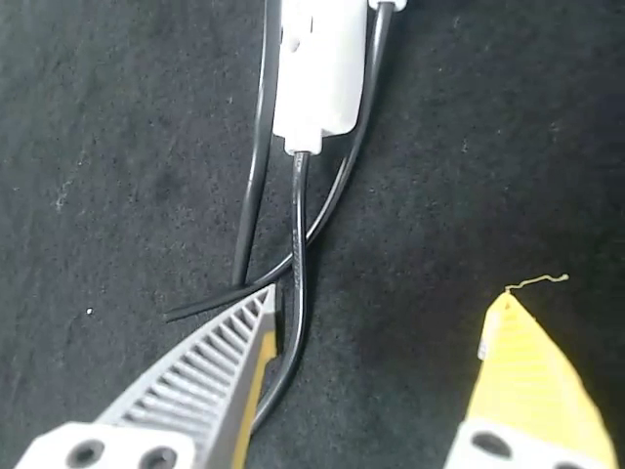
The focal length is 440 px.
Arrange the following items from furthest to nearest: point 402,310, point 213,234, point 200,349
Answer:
point 213,234 > point 402,310 > point 200,349

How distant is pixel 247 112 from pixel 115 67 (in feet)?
0.237

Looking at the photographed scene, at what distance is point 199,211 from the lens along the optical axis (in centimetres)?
17.0

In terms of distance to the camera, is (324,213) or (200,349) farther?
(324,213)

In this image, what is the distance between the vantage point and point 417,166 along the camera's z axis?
0.140 metres

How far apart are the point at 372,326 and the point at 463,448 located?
6.9 centimetres

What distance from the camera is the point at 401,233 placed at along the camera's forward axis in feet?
0.458

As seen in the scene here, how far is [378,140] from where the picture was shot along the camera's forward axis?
14.6 centimetres

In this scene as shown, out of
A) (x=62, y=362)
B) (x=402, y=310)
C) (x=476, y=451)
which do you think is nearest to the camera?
(x=476, y=451)

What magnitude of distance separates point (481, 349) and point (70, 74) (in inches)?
8.03

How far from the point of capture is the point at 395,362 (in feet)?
0.448

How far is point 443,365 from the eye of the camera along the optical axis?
131 millimetres

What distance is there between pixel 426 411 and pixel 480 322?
3.1cm

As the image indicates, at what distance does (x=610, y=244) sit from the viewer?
11.9 cm

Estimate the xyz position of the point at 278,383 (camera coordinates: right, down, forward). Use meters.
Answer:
(-0.008, 0.052, 0.148)

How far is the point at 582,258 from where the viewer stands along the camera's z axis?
0.121 meters

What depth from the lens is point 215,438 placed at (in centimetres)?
7.7

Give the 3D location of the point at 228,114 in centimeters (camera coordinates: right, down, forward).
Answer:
(-2.8, -4.3, 17.0)

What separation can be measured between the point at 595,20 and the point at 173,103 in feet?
0.480

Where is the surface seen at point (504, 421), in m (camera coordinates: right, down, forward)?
(0.039, 0.037, 0.085)

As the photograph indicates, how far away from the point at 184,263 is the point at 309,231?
0.174 feet

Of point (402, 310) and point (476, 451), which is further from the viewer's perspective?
point (402, 310)

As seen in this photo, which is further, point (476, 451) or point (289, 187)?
point (289, 187)
